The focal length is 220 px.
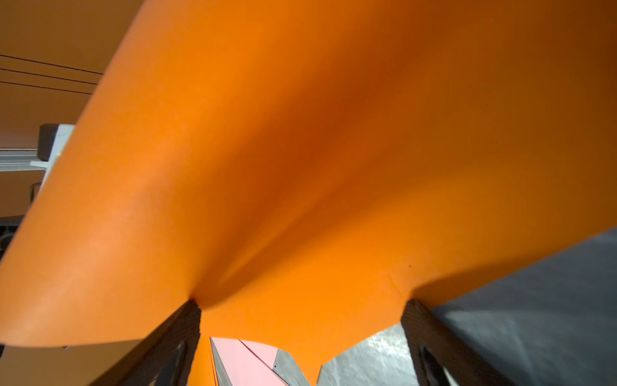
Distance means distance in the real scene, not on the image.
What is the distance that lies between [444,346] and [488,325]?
0.078 feet

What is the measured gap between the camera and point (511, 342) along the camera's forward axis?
7.5cm

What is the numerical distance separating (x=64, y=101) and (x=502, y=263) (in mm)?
661

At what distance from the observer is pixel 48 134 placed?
182 millimetres

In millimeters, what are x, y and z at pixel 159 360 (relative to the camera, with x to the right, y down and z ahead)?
(-46, 52, 70)

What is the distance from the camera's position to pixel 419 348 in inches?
3.30

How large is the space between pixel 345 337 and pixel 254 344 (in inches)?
5.21

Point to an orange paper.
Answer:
[300, 150]

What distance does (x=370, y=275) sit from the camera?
0.350 feet

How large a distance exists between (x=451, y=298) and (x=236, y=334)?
118 mm

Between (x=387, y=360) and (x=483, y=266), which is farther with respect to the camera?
(x=387, y=360)

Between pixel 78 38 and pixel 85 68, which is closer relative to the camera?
pixel 78 38

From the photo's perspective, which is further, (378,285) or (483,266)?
(378,285)

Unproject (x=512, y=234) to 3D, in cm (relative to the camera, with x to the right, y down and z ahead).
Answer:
(7.0, 1.4, 7.2)

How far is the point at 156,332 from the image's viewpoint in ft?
0.245

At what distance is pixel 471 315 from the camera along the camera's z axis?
0.082 meters

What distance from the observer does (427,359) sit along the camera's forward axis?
0.268 feet

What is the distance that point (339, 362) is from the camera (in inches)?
5.25
